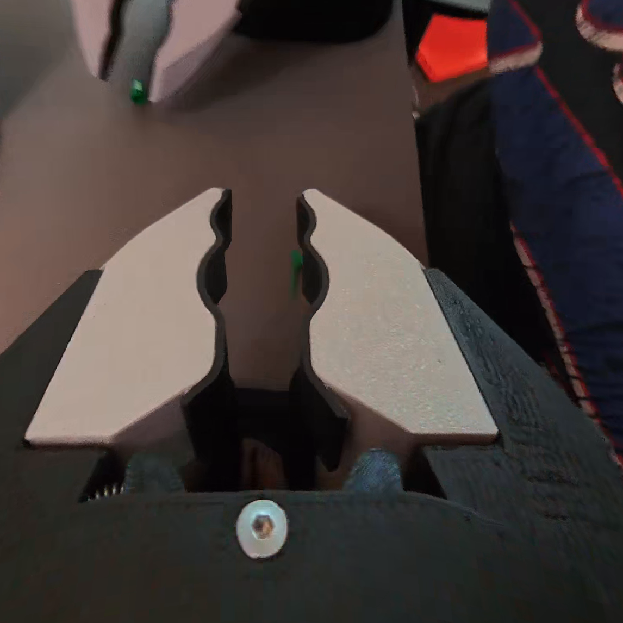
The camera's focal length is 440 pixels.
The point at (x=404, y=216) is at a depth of 8 inches.
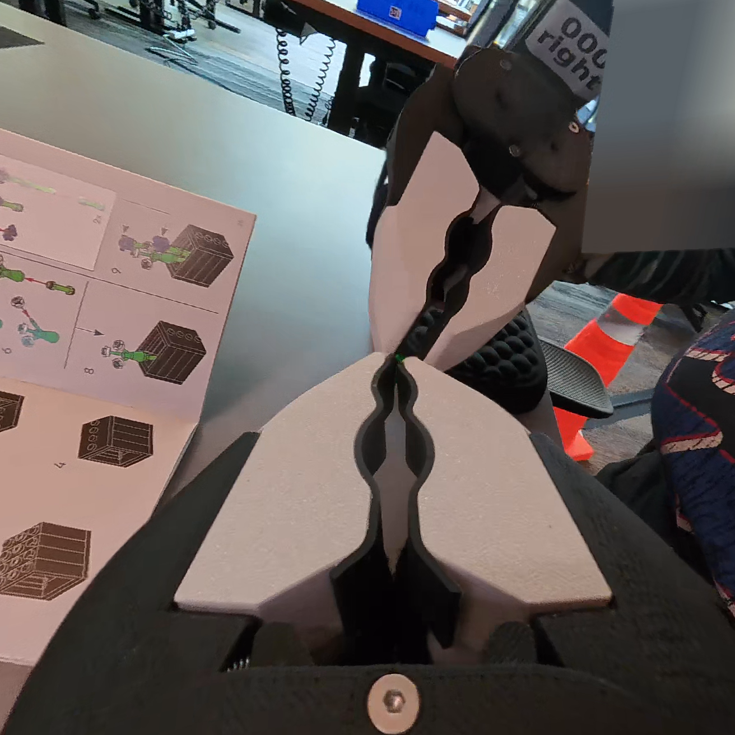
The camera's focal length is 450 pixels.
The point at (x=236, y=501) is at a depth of 3 inches.
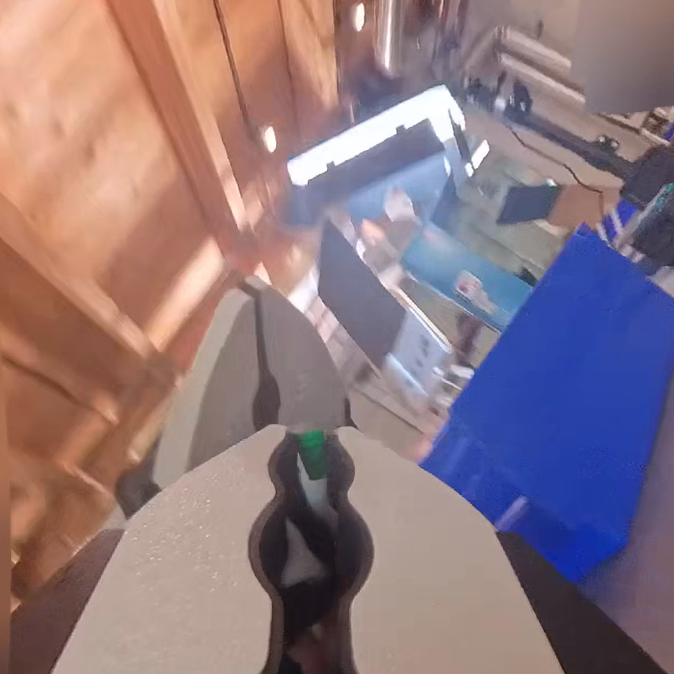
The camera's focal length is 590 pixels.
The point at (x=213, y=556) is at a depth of 3 inches.
